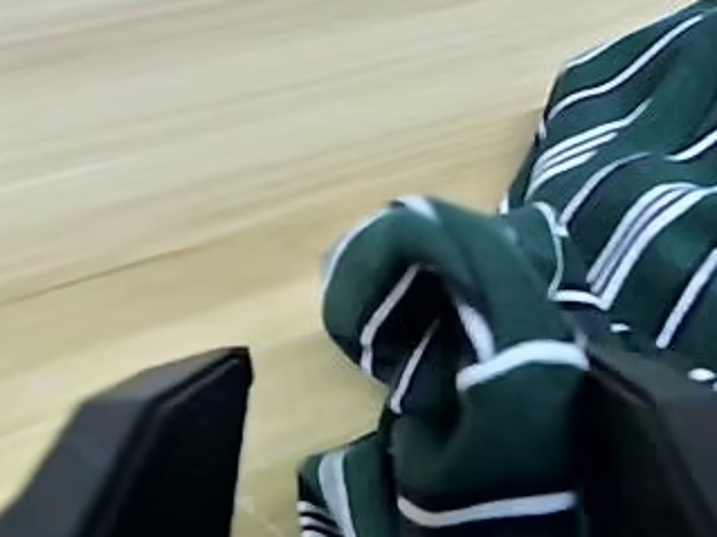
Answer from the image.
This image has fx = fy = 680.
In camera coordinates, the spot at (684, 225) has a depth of 170 millimeters.
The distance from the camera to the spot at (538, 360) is 76 millimeters.
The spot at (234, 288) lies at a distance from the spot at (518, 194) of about 89 millimeters.
